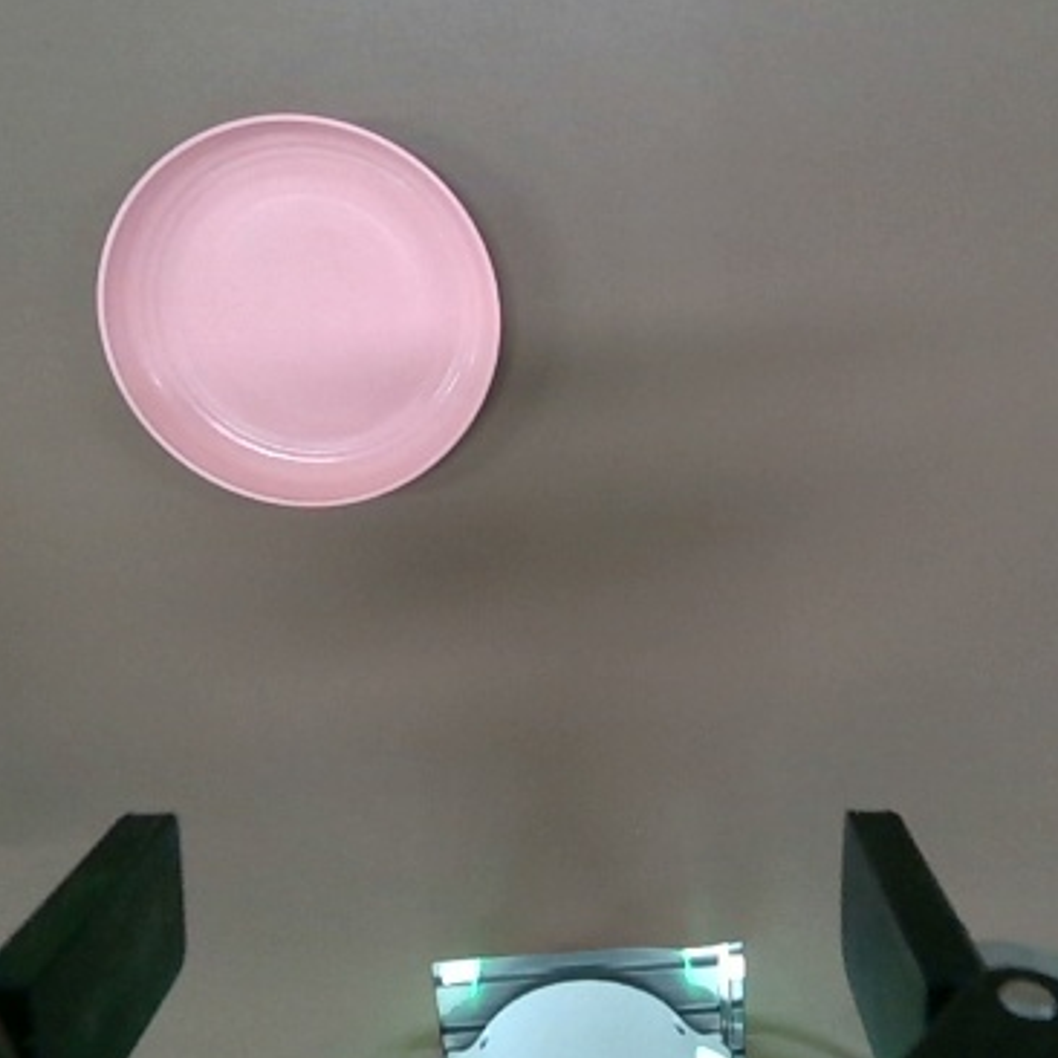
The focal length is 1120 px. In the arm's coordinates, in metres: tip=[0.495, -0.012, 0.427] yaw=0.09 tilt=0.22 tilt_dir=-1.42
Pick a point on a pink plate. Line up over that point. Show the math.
Pink plate: at (299, 304)
Spot straight below the gripper: (552, 274)
Gap right in the picture ~ -0.130 m
Gap up in the picture ~ -0.012 m
Picture right, in the arm's axes = (cos(yaw), sin(yaw)) = (cos(0.09), sin(0.09)) = (0.996, 0.090)
Picture up, in the arm's axes = (-sin(yaw), cos(yaw)) = (-0.090, 0.996)
Move = gap right * picture right + gap up * picture up = -0.130 * (0.996, 0.090) + (-0.012) * (-0.090, 0.996) = (-0.128, -0.024) m
Goal = tip + move = (0.495, -0.012) + (-0.128, -0.024) = (0.367, -0.036) m
Length of the move = sqrt((-0.128)**2 + (-0.024)**2) = 0.130 m
Lined up already (within 0.02 m)? 0.130 >= 0.02, so no
